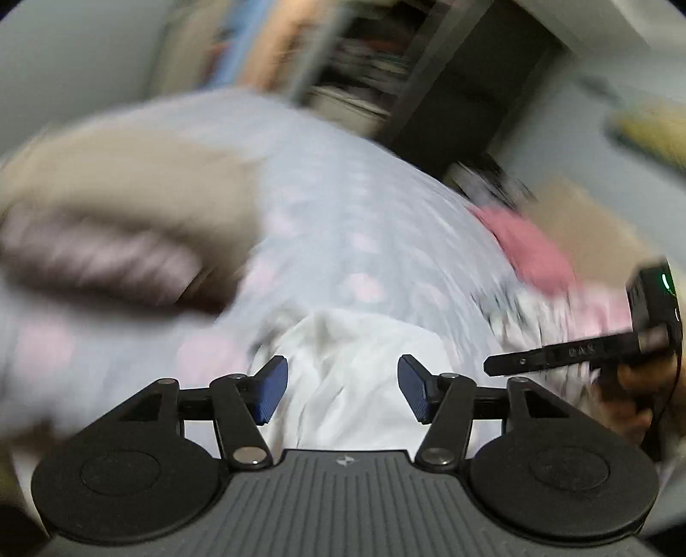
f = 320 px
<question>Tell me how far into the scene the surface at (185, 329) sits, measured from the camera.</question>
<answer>approx. 0.289 metres</answer>
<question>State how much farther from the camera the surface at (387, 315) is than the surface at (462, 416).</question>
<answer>approx. 0.390 metres</answer>
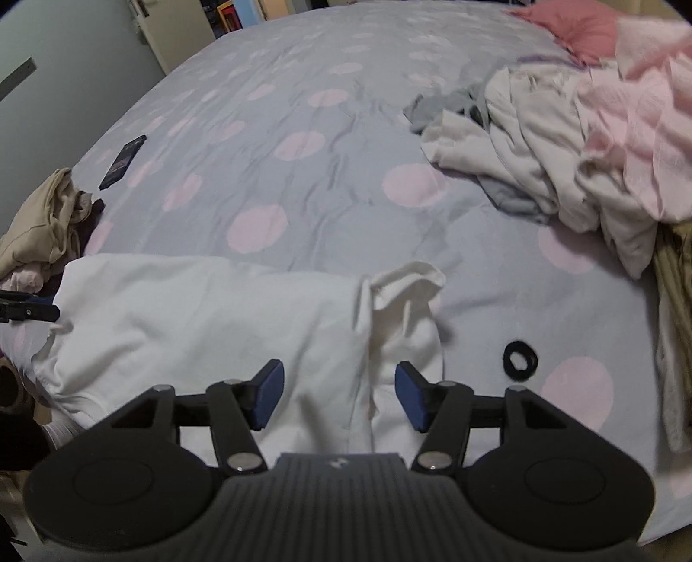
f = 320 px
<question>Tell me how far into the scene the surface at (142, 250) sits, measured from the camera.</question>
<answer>approx. 0.380 metres</answer>
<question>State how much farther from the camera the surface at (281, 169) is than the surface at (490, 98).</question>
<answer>approx. 0.086 metres</answer>
